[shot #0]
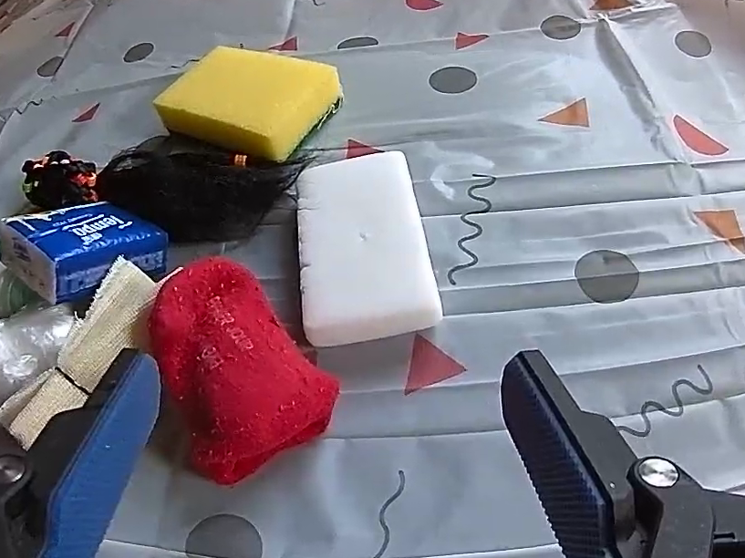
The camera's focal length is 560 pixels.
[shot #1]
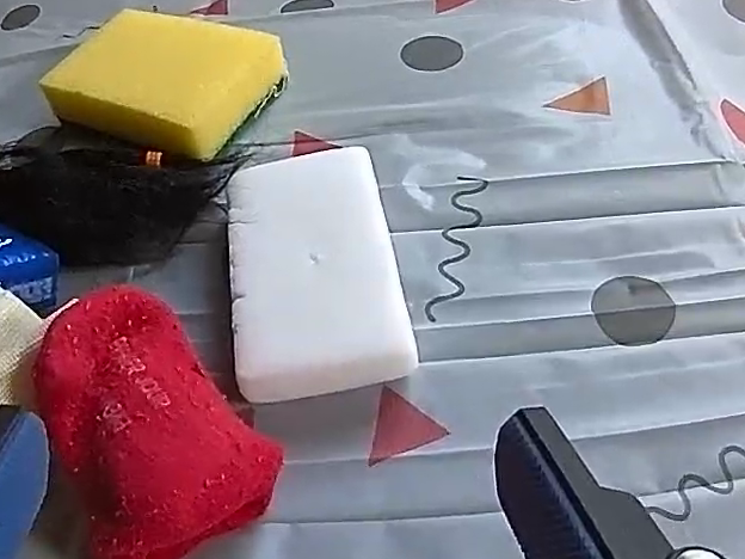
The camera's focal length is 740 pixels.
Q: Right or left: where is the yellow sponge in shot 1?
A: left
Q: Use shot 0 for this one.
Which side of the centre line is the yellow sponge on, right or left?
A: left
